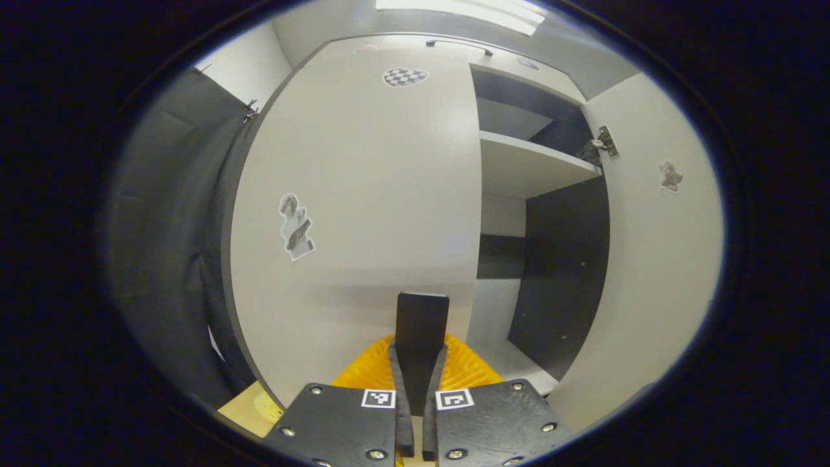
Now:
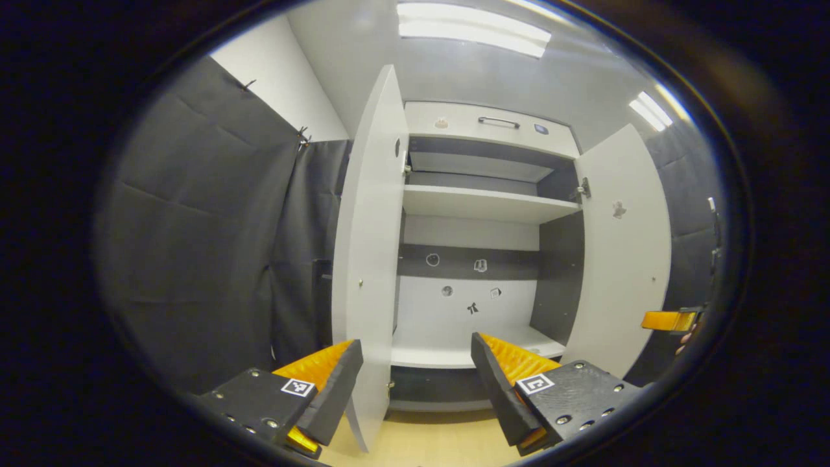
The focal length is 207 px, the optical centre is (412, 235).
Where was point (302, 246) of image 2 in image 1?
hidden
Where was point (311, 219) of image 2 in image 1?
hidden
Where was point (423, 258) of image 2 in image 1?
hidden
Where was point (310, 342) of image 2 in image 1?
hidden
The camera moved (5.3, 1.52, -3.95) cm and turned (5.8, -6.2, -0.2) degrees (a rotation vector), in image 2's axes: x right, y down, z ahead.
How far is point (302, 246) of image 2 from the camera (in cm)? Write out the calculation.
Match in image 1: hidden, so can't triangulate
Estimated depth ~ 71.7 cm
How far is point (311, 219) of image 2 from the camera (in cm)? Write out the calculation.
Match in image 1: hidden, so can't triangulate
Estimated depth ~ 74.8 cm
